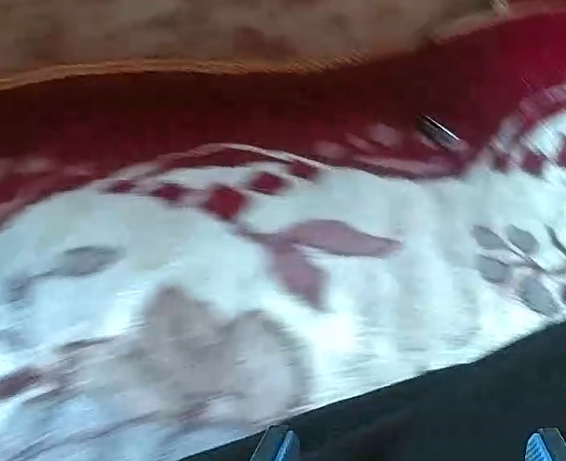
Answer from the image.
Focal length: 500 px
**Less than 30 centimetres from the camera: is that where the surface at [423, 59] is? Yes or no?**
No

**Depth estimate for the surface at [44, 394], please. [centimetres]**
It's about 15.7 centimetres away.

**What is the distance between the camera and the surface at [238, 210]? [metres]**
Looks like 0.249 metres.

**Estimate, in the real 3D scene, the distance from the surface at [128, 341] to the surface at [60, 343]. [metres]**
Best guess: 0.027 metres.

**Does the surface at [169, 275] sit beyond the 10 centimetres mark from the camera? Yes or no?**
Yes

